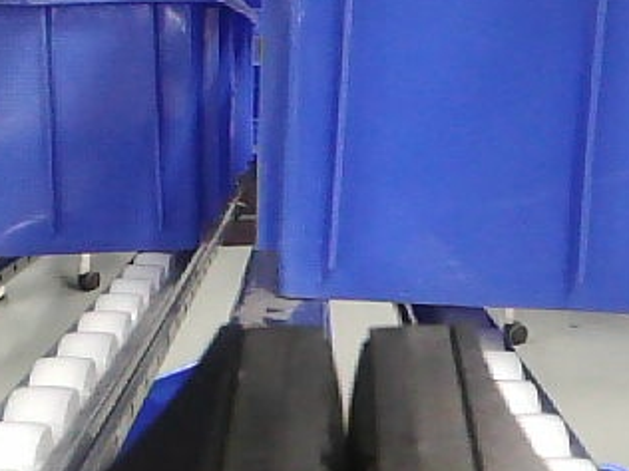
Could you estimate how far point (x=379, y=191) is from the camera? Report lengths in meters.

Approximately 0.404 m.

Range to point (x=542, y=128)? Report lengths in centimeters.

Approximately 39.9 cm.

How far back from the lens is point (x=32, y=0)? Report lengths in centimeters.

Approximately 58.3 cm.

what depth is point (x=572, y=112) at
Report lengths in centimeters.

Approximately 39.7 cm.

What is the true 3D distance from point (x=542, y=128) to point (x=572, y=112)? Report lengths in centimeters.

Approximately 1.4 cm.

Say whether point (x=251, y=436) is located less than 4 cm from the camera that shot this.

No.

